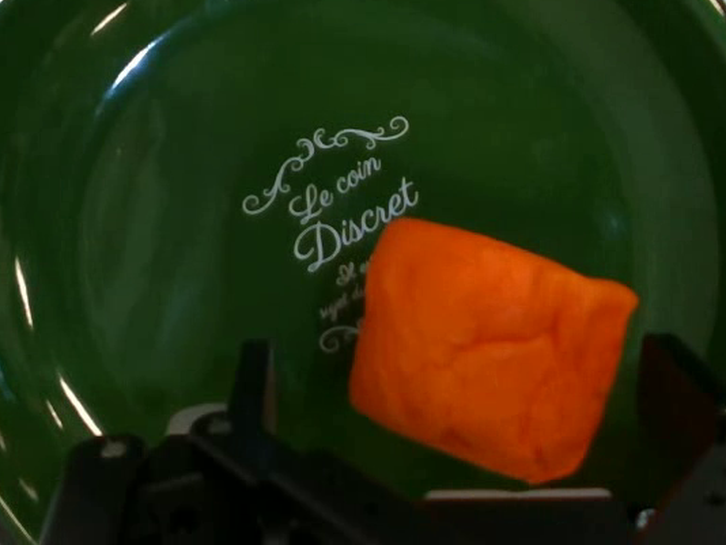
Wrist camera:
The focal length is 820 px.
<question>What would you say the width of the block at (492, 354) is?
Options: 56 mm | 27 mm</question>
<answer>56 mm</answer>
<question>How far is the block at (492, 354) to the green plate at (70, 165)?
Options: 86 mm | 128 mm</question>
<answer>128 mm</answer>
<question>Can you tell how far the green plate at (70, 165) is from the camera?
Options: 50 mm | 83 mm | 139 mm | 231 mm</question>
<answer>231 mm</answer>
